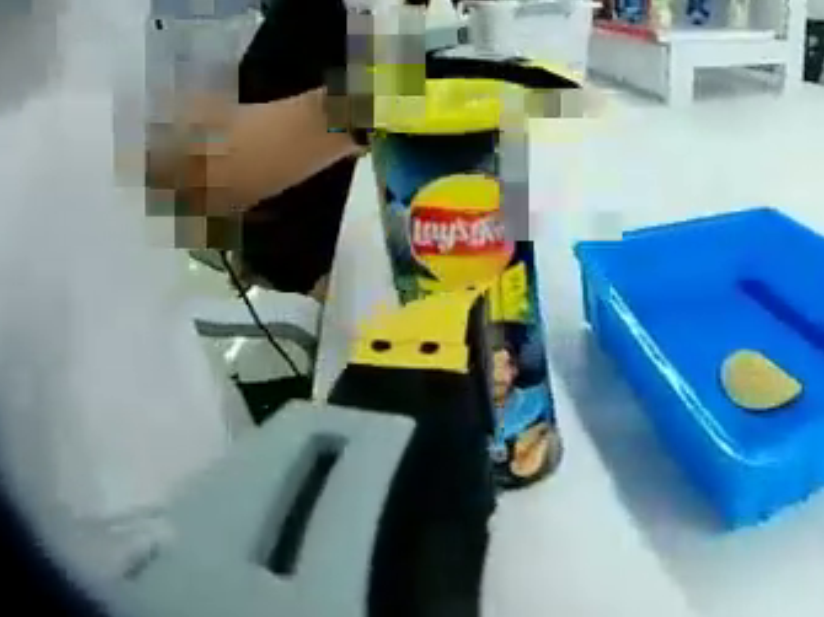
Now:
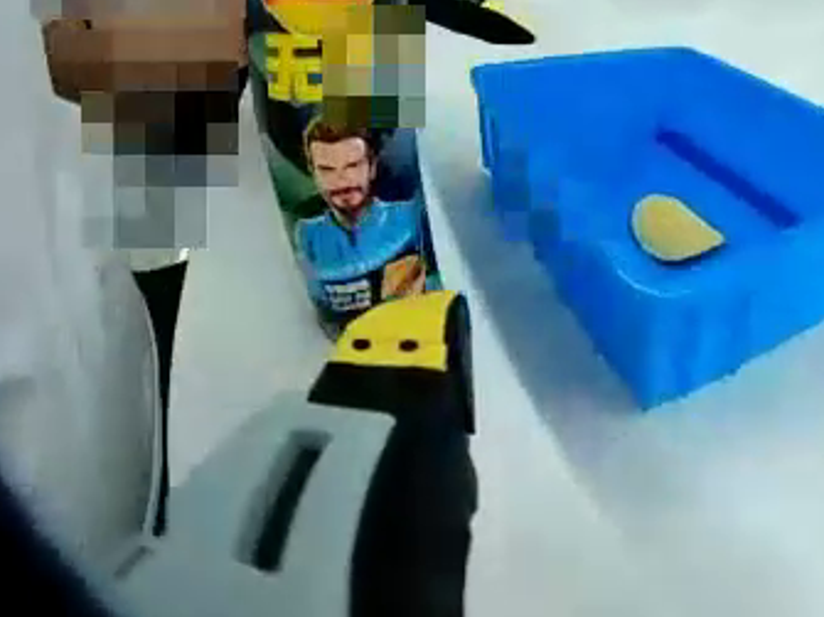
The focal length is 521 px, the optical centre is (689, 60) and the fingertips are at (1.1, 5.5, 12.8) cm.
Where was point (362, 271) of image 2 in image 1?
[503, 441]
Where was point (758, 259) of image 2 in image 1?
out of view
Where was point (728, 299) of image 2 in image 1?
[808, 442]
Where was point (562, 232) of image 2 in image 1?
[661, 385]
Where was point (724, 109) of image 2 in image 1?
[801, 264]
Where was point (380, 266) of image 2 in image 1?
[515, 433]
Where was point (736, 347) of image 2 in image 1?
[810, 481]
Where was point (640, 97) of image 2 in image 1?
[726, 255]
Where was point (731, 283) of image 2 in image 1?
[811, 428]
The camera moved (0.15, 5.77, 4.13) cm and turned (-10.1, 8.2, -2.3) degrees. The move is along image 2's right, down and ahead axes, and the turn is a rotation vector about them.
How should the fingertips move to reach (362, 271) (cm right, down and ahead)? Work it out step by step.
Match in image 1: (503, 441)
Lens distortion: too large to triangulate
Estimated depth ≈ 15.2 cm
Right of the camera ≈ -12.0 cm
Down from the camera ≈ 7.8 cm
From the fingertips = (right, down, depth) - fingertips = (-12.0, 7.8, 15.2) - (1.1, 5.5, 12.8) = (-13.1, 2.3, 2.4) cm
Would the fingertips close on that exact spot? no
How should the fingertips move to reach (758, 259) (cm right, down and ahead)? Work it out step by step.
Match in image 1: out of view, so can't triangulate
Estimated depth ≈ 15.9 cm
Right of the camera ≈ 2.2 cm
Down from the camera ≈ 6.5 cm
From the fingertips = (right, down, depth) - fingertips = (2.2, 6.5, 15.9) - (1.1, 5.5, 12.8) = (1.1, 1.0, 3.1) cm
Would the fingertips close on that exact spot? no
